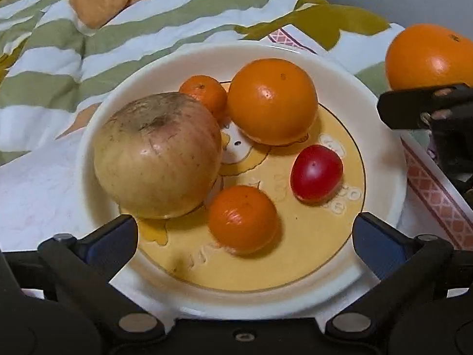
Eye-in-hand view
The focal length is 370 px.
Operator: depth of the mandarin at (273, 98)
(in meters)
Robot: 0.217 m
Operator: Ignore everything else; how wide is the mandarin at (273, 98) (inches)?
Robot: 2.2 in
